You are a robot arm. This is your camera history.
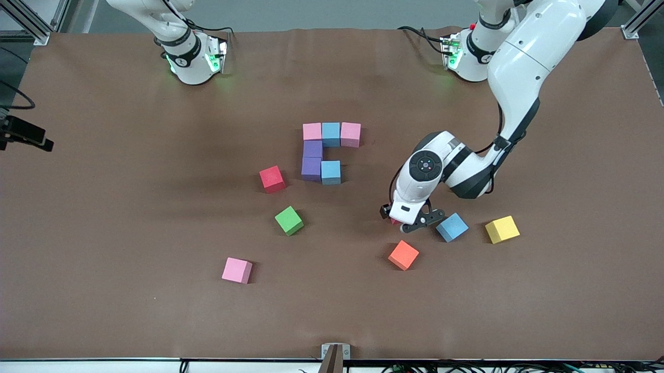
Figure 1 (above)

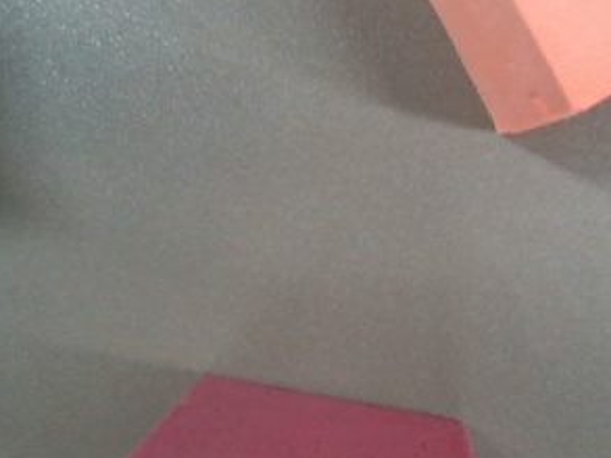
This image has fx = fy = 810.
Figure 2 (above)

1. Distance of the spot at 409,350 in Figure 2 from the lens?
17.6 centimetres
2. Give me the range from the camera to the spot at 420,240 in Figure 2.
17.5 centimetres
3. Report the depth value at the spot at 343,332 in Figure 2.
17.7 centimetres
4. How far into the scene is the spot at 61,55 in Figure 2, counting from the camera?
17.9 centimetres
